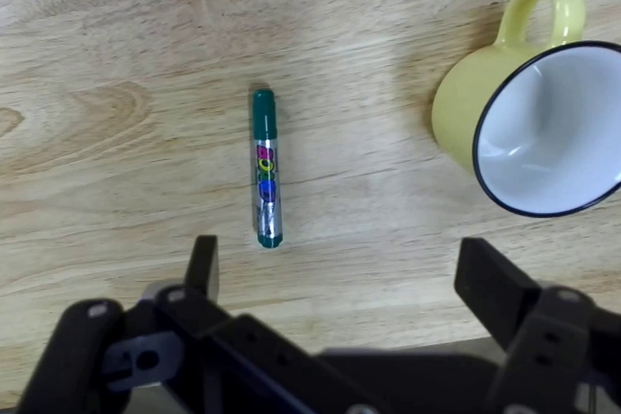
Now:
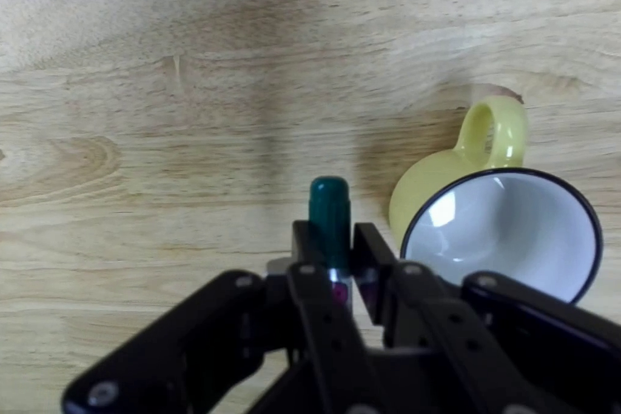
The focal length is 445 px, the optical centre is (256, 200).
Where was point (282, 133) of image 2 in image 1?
[318, 52]
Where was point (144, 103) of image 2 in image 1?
[170, 40]
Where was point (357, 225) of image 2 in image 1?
moved
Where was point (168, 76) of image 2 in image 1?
[194, 6]
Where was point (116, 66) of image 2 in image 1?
[136, 2]
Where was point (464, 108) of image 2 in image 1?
[498, 2]
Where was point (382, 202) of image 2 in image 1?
[423, 110]
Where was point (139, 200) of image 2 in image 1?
[176, 145]
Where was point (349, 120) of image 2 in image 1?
[385, 30]
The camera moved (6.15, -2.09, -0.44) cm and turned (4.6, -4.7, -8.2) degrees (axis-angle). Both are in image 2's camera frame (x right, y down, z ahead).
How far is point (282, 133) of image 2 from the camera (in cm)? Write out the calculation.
In image 1: (318, 52)
Lens distortion: small
Without the rotation = (318, 52) rotated by (-4.6, 4.7, 8.2) degrees = (372, 101)
Disparity in x = 372 − 282 = 90 px
Pixels from centre = 372 − 256 = 116 px
Depth = (focal length × move right − pixels from centre × move ahead) ÷ disparity = (445 × 6.15 − 116 × (-0.44)) ÷ 90 = (2736.75 − (-51.04)) ÷ 90 = 2787.79 ÷ 90 = 31.0 cm
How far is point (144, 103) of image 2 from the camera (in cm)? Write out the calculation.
In image 1: (170, 40)
Lens distortion: small
Without the rotation = (170, 40) rotated by (-4.6, 4.7, 8.2) degrees = (229, 73)
Disparity in x = 229 − 144 = 85 px
Pixels from centre = 229 − 256 = -27 px
Depth = (focal length × move right − pixels from centre × move ahead) ÷ disparity = (445 × 6.15 − (-27) × (-0.44)) ÷ 85 = (2736.75 − 11.88) ÷ 85 = 2724.87 ÷ 85 = 32.1 cm
